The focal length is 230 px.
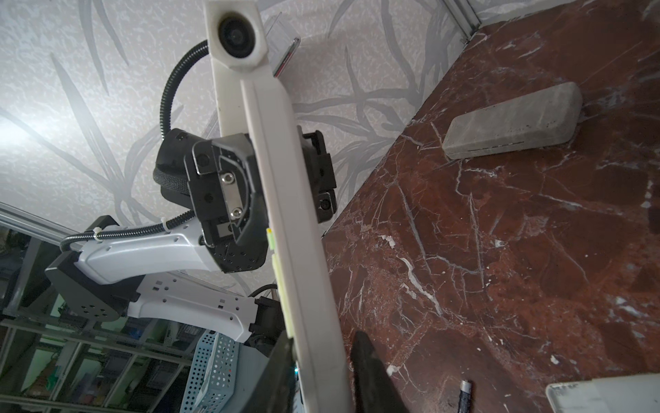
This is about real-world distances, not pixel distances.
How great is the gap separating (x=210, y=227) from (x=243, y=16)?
127mm

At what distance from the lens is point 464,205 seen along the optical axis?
365 mm

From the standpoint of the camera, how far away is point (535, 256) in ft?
0.86

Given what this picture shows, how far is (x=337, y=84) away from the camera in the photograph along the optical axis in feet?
2.01

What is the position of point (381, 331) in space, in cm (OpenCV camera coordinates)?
(9.9, 19.0, 38.3)

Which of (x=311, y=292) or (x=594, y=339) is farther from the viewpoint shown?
(x=594, y=339)

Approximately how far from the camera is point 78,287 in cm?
28.9

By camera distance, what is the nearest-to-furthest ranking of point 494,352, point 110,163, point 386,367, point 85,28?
1. point 494,352
2. point 386,367
3. point 85,28
4. point 110,163

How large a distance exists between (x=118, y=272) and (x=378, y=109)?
25.56 inches

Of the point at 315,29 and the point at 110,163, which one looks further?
the point at 110,163

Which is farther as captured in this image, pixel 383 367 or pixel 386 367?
pixel 386 367

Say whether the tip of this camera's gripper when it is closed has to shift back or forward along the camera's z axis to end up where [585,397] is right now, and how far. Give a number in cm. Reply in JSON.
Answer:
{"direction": "forward", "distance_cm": 9.2}

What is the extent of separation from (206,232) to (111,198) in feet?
2.21

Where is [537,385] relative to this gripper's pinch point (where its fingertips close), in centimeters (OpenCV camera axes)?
(20.5, 10.6, 12.4)

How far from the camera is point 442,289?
332 mm

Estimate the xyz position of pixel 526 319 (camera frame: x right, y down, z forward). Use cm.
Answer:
(21.8, 11.0, 24.6)

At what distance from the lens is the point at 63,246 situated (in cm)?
30.6

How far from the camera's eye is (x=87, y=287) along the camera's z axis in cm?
29.3

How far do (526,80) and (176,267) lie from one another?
58.6cm

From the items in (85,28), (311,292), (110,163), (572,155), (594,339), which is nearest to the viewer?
(311,292)

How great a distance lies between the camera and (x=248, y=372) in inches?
26.76

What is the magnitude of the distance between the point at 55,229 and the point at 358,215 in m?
0.82

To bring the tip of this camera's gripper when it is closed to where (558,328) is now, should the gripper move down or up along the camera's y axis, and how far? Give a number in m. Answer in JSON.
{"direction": "down", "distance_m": 0.059}

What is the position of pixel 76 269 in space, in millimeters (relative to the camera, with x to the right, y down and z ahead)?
(-303, 71, 286)

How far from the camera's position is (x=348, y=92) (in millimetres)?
625

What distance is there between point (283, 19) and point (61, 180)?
26.03 inches

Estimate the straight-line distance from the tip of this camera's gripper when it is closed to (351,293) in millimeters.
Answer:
410
